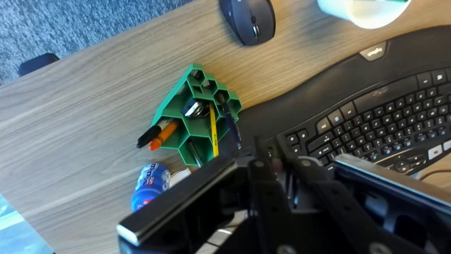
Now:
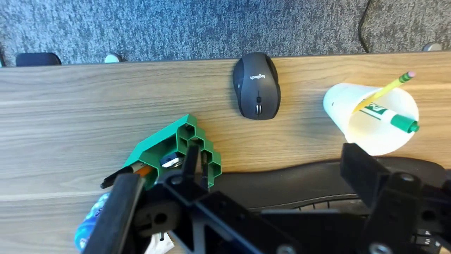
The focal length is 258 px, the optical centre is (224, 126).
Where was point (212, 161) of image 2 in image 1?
[230, 98]
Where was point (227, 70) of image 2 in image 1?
[213, 4]
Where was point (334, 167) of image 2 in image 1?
[348, 64]
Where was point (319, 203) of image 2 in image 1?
[344, 105]
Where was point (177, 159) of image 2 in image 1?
[197, 104]
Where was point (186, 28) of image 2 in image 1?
[161, 5]
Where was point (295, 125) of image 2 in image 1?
[297, 37]
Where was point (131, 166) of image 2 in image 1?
[157, 125]
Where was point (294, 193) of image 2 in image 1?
[317, 104]
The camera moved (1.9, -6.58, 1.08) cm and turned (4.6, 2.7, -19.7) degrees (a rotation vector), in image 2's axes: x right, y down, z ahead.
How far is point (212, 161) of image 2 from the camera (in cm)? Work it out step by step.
Same point in image 1: (230, 98)
Lens distortion: small
With the camera's turn undone = (230, 98) rotated by (-4.6, -2.7, 19.7) degrees = (224, 120)
Shift in y = 120 - 161 = -41 px
Pixels from centre = 120 - 126 = -6 px
Depth = (focal length · move down - pixels from centre · move ahead) / shift = (258 · (-6.58) - (-6) · 1.08) / (-41) = (-1697.64 - (-6.48)) / (-41) = -1691.16 / (-41) = 41.2 cm
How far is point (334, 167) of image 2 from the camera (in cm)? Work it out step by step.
Same point in image 1: (348, 64)
Lens distortion: small
With the camera's turn undone = (348, 64) rotated by (-4.6, -2.7, 19.7) degrees = (342, 128)
Shift in y = 128 - 167 = -39 px
Pixels from centre = 128 - 126 = 2 px
Depth = (focal length · move down - pixels from centre · move ahead) / shift = (258 · (-6.58) - 2 · 1.08) / (-39) = (-1697.64 - 2.16) / (-39) = -1699.8 / (-39) = 43.6 cm
